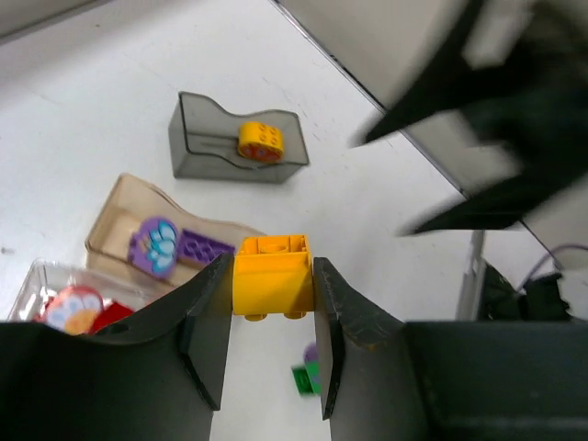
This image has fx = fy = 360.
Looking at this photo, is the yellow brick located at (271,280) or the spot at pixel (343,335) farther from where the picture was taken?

Checking the yellow brick located at (271,280) against the spot at pixel (343,335), the farther from the camera turns out to be the yellow brick located at (271,280).

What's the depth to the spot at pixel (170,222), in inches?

Looking through the camera, the spot at pixel (170,222) is about 14.6in away.

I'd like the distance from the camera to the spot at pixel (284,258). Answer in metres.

Along the camera's viewing axis, the spot at pixel (284,258) is 0.142m out.

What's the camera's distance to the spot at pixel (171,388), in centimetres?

The spot at pixel (171,388) has a depth from the camera of 7.0cm.

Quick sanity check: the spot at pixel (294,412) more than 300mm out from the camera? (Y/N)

Y

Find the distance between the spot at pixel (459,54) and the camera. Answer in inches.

The spot at pixel (459,54) is at a depth of 8.5in.

